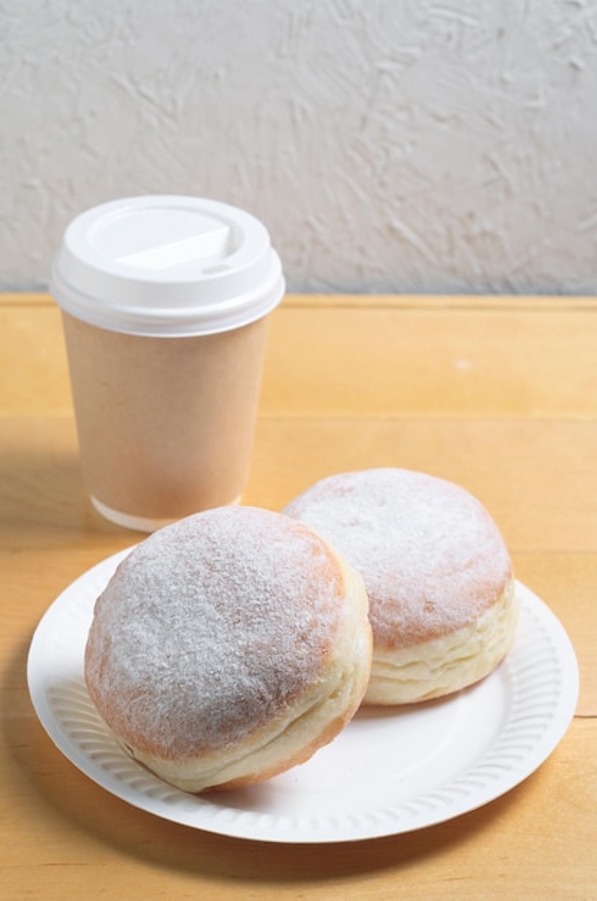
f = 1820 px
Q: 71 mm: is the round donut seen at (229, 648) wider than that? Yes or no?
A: yes
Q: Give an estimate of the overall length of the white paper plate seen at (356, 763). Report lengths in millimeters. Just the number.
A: 167
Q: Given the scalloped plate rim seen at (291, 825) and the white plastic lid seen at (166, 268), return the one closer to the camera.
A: scalloped plate rim
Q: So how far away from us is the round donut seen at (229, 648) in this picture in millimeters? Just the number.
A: 564
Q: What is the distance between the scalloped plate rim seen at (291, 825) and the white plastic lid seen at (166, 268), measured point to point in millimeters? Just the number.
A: 229
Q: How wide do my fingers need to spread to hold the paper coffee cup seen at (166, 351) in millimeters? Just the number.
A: 74
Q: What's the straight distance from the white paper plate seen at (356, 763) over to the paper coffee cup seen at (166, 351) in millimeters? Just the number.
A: 178
